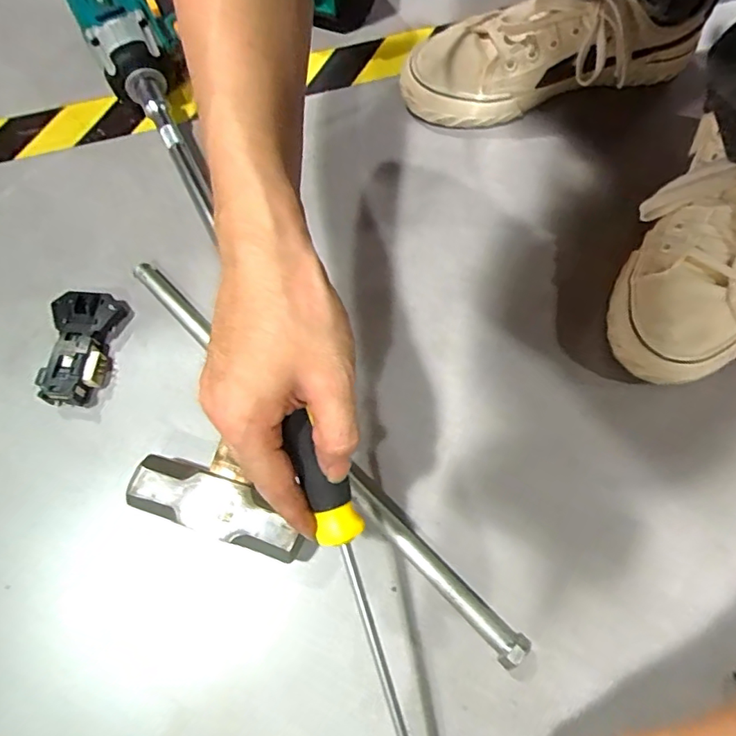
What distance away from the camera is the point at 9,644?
13.25 inches

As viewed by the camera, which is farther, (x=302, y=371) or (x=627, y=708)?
(x=627, y=708)

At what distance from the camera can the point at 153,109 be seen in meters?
0.428

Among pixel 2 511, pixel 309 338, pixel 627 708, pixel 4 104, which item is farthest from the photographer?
pixel 4 104

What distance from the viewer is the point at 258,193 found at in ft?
0.768

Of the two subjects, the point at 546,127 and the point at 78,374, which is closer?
the point at 78,374

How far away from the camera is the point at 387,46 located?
0.498m

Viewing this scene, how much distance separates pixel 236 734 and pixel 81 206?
0.418 meters

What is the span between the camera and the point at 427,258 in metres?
0.432

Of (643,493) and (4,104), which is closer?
(643,493)

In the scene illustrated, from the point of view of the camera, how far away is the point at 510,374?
1.309 ft

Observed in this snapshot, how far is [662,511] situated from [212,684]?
32.9cm

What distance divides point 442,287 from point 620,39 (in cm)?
23.1

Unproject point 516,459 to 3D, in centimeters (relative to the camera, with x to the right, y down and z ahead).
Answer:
(10.5, 6.5, 37.5)

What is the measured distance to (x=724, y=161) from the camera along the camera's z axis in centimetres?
36.1

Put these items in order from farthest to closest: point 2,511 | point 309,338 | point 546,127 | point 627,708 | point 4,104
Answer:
point 4,104
point 546,127
point 2,511
point 627,708
point 309,338

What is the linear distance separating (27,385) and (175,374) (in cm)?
10.5

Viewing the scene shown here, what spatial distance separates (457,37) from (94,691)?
568 millimetres

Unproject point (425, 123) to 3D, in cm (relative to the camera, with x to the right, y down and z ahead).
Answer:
(5.1, -21.9, 47.5)

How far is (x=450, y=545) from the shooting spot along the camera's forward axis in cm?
35.4

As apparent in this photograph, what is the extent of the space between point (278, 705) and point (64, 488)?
207mm

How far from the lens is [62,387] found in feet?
1.221

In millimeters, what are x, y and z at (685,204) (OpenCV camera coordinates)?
(225, -116, 376)
